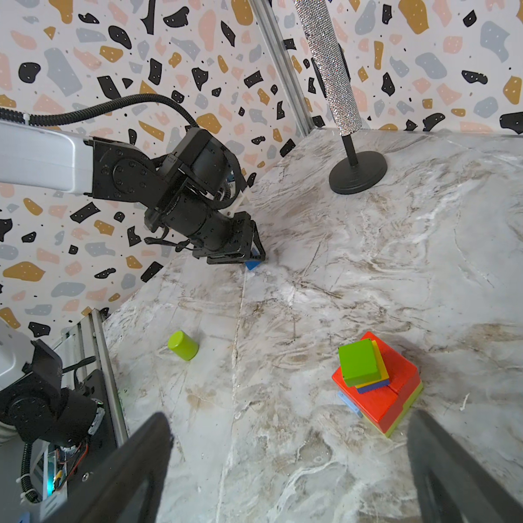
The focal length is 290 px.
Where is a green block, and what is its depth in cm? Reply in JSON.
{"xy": [358, 360], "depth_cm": 24.6}
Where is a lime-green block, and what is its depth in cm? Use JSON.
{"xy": [181, 344], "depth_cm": 44.1}
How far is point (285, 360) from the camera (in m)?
0.385
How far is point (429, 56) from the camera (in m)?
0.524
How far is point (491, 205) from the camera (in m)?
0.403
